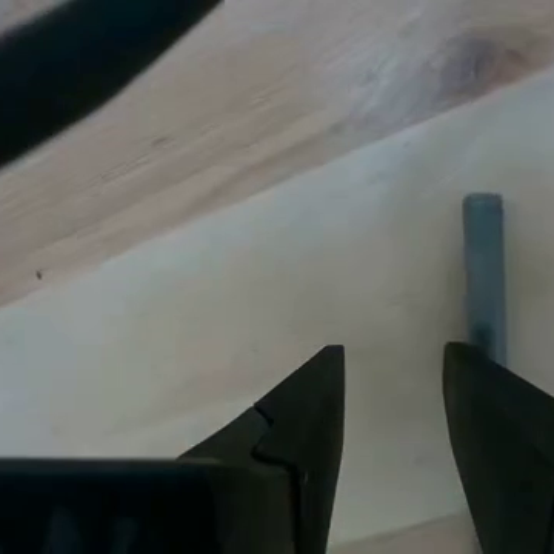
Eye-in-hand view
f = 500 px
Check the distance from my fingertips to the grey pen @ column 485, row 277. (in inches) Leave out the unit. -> 1.1
